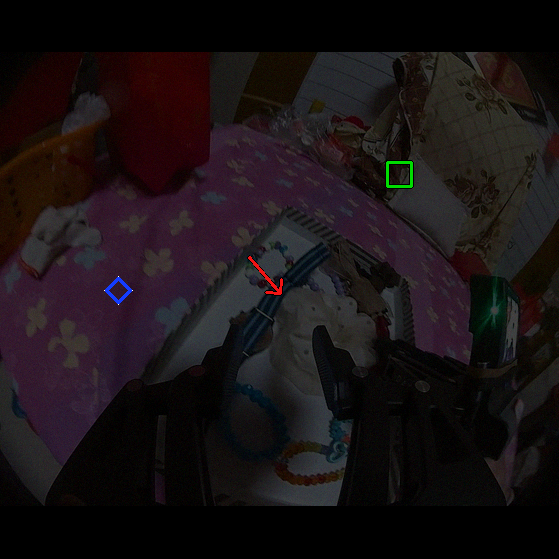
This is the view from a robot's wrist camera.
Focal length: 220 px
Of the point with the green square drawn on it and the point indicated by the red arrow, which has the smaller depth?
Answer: The point indicated by the red arrow.
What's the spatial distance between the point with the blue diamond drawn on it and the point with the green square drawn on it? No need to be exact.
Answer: Approx. 107 cm.
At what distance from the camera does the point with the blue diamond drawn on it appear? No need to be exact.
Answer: Approx. 17 cm.
